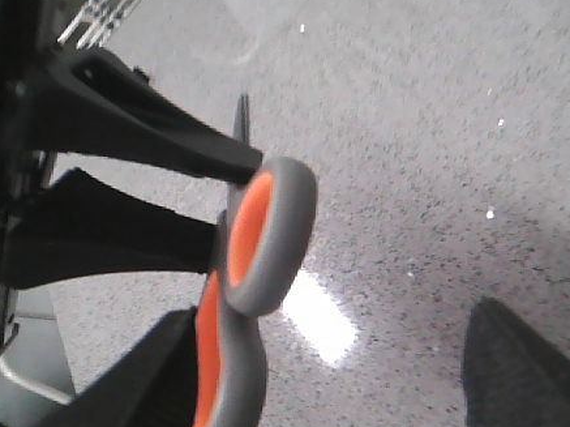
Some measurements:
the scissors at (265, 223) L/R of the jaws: Left.
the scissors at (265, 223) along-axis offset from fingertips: 1.5 in.
